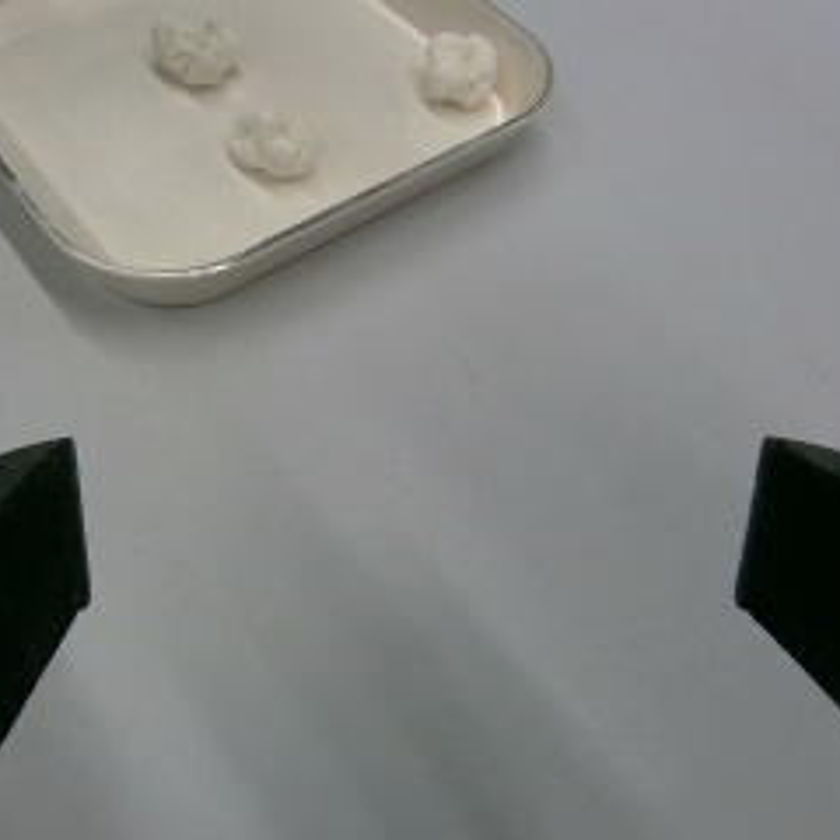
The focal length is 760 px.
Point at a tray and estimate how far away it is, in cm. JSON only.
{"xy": [99, 134], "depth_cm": 20.7}
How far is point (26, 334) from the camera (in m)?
0.173
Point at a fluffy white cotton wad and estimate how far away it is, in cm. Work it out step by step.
Location: (460, 54)
Edge pixels: (429, 66), (495, 74)
Apparent span = √((495 - 429)² + (74 - 66)²) = 66 px
True span ≈ 1.9 cm
Depth = focal length · true span / apparent span = 760 · 1.9 / 66 = 21.9 cm
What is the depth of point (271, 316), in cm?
18.3
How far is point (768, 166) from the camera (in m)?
0.230
